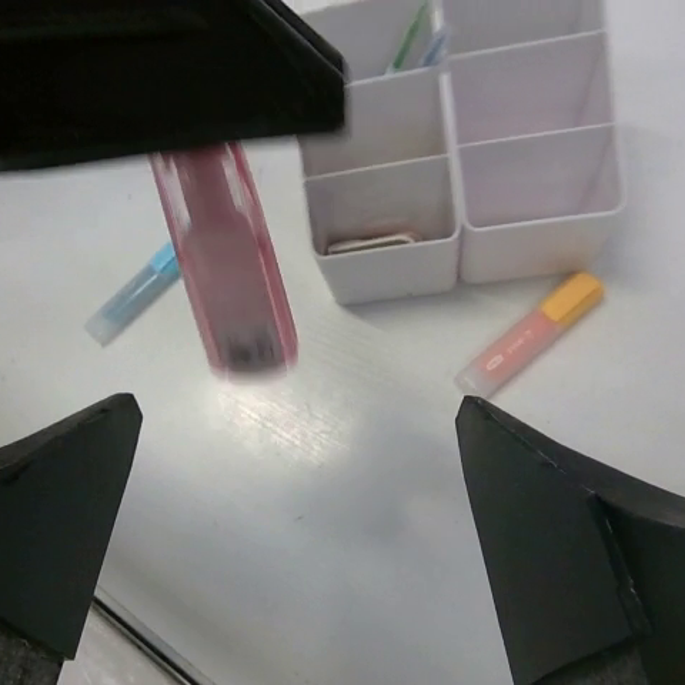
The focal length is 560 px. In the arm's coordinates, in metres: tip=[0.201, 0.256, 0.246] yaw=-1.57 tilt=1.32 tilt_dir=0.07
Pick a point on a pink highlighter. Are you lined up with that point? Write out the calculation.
Pink highlighter: at (213, 213)
Where the gripper would land, going straight down: (401, 522)
Gap right in the picture ≈ -0.013 m
Gap up in the picture ≈ 0.043 m
Picture right, in the arm's axes = (cos(yaw), sin(yaw)) = (cos(-1.57), sin(-1.57)) = (0.001, -1.000)
Picture up, in the arm's axes = (-sin(yaw), cos(yaw)) = (1.000, 0.001)
Move = gap right × picture right + gap up × picture up = -0.013 × (0.001, -1.000) + 0.043 × (1.000, 0.001) = (0.043, 0.013) m
Target = tip + move = (0.201, 0.256) + (0.043, 0.013) = (0.244, 0.269) m
Distance to move = √(0.043² + 0.013²) = 0.045 m
Lined up (within 0.02 m)? 0.045 ≥ 0.02, so no
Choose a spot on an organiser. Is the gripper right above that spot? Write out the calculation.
Organiser: at (483, 153)
Where the gripper would land, going straight down: (401, 522)
Gap right in the picture ≈ 0.072 m
Gap up in the picture ≈ 0.204 m
Picture right, in the arm's axes = (cos(yaw), sin(yaw)) = (cos(-1.57), sin(-1.57)) = (0.001, -1.000)
Picture up, in the arm's axes = (-sin(yaw), cos(yaw)) = (1.000, 0.001)
Move = gap right × picture right + gap up × picture up = 0.072 × (0.001, -1.000) + 0.204 × (1.000, 0.001) = (0.204, -0.072) m
Target = tip + move = (0.201, 0.256) + (0.204, -0.072) = (0.405, 0.184) m
Distance to move = √(0.204² + (-0.072)²) = 0.216 m
Lined up (within 0.02 m)? 0.216 ≥ 0.02, so no
